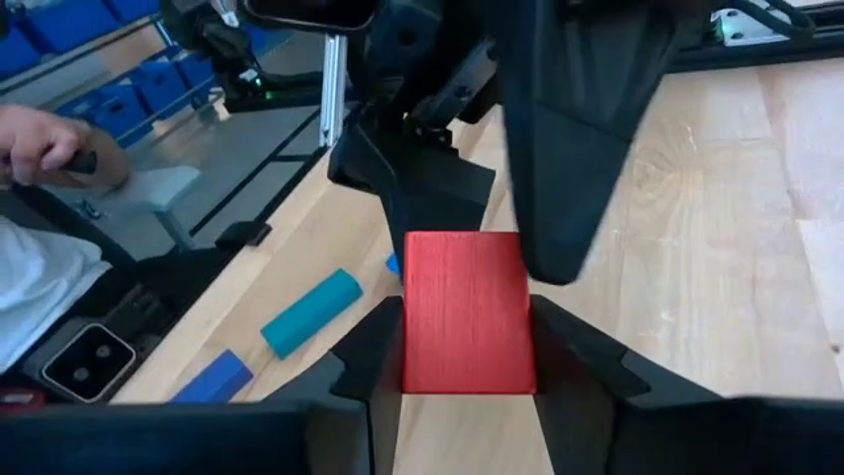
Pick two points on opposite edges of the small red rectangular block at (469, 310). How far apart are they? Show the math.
Actual size: about 3.7 cm
Endpoints: (469, 232), (469, 393)
Size in pixels = 393 - 232 = 161 px
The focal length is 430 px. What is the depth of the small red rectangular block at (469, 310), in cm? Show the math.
Distance from the camera = focal length * actual size / size in pixels = 430 * 3.7 / 161 = 9.9 cm
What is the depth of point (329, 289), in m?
0.31
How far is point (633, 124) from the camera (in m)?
0.10
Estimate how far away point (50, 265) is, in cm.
69.6
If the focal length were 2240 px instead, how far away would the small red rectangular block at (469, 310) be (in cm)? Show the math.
Distance from the camera = focal length * actual size / size in pixels = 2240 * 3.7 / 161 = 51.5 cm
